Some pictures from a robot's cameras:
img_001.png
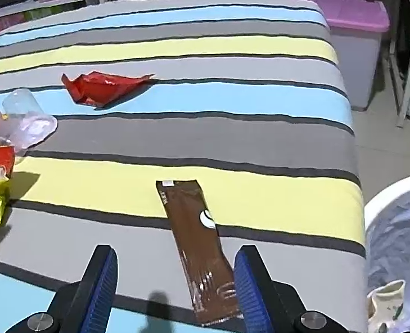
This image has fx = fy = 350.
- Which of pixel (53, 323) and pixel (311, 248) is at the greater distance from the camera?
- Pixel (311, 248).
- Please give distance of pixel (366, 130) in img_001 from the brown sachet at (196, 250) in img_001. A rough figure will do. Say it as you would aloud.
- Thirty-nine inches.
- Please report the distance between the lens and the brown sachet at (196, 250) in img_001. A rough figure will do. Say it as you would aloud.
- Seven inches.
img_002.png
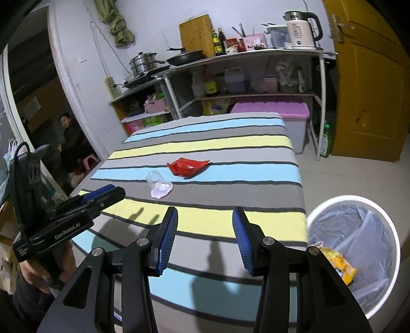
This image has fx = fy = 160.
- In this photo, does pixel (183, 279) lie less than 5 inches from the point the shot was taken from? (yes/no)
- No.
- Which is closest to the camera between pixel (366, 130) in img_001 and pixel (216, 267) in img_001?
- Pixel (216, 267) in img_001.
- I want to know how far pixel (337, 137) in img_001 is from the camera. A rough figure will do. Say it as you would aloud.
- Nine inches.
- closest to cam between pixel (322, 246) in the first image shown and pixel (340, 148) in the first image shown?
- Pixel (322, 246) in the first image shown.
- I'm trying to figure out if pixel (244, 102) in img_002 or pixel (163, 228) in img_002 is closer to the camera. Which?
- Pixel (163, 228) in img_002.
